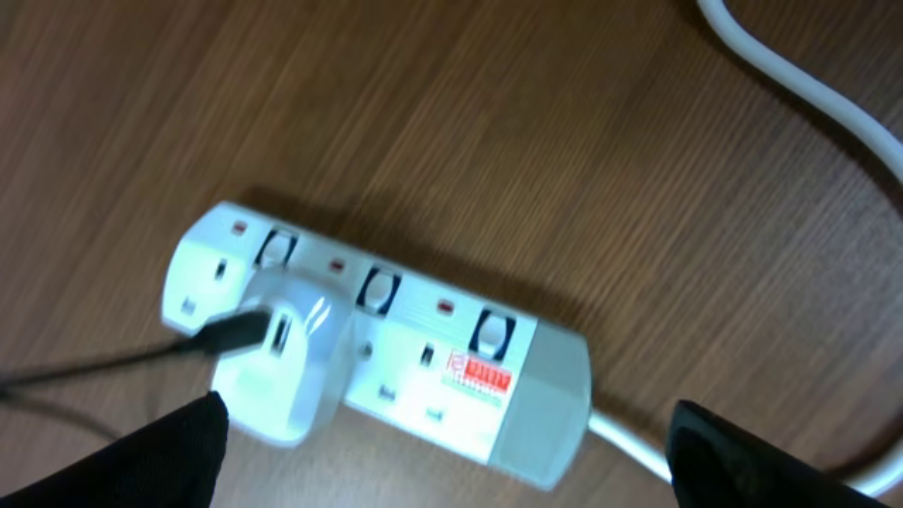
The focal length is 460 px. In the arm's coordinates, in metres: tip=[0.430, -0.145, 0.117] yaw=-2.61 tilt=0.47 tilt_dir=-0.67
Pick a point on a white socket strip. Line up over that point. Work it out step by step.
White socket strip: pixel (471, 373)
Where the gripper would land: (491, 337)
Offset right in the picture ~ -0.008 m
Offset up in the picture ~ -0.015 m
Picture right, in the arm's axes = (cos(yaw), sin(yaw)) = (cos(-2.61), sin(-2.61)) = (-0.862, -0.507)
Picture up, in the arm's axes = (-sin(yaw), cos(yaw)) = (0.507, -0.862)
Move = offset right * picture right + offset up * picture up = -0.008 * (-0.862, -0.507) + (-0.015) * (0.507, -0.862) = (-0.001, 0.017) m
New position = tip + move = (0.430, -0.145) + (-0.001, 0.017) = (0.429, -0.128) m
Distance to move = sqrt((-0.001)**2 + 0.017**2) = 0.017 m
Already lined up (within 0.02 m)? 0.017 < 0.02, so yes
